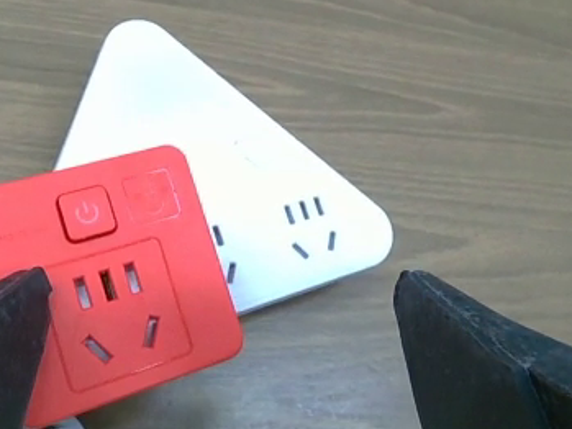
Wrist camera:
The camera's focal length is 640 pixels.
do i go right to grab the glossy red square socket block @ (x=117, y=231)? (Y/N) N
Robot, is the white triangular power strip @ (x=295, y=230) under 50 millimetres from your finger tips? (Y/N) N
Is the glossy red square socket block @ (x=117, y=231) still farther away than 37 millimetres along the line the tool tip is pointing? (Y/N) N
